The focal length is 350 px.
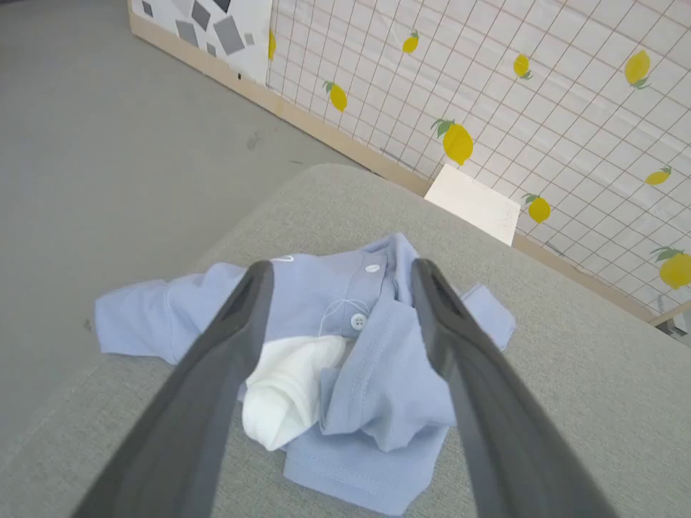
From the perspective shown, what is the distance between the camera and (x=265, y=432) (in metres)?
0.204

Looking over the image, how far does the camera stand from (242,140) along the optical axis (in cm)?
99.2

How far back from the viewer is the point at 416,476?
0.237 meters

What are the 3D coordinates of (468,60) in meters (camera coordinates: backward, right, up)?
(-0.749, 0.266, 0.431)

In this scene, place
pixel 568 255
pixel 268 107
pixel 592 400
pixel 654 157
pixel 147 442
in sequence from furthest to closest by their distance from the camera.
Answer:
pixel 268 107
pixel 568 255
pixel 654 157
pixel 592 400
pixel 147 442

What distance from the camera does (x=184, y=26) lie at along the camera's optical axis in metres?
1.017

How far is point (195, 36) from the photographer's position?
102.4 cm

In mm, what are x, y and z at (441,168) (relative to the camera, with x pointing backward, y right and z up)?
(-940, 256, 243)

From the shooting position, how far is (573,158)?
0.781 metres

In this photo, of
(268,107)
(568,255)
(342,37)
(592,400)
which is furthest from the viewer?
(268,107)

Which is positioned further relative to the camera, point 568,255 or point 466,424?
point 568,255

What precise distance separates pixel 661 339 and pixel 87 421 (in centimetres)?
57.4

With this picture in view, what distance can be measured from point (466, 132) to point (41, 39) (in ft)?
4.489

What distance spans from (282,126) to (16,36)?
930 mm

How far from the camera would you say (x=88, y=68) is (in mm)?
1006

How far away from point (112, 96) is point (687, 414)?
1.341m

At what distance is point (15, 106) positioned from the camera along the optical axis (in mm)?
846

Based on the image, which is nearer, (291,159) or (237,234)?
(237,234)

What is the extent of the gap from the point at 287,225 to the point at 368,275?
14.1 centimetres

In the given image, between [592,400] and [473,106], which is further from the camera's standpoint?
[473,106]

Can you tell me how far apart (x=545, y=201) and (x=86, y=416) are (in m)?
0.957

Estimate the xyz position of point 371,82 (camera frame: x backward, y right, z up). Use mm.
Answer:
(-875, 66, 450)

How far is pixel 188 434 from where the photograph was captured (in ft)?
0.202
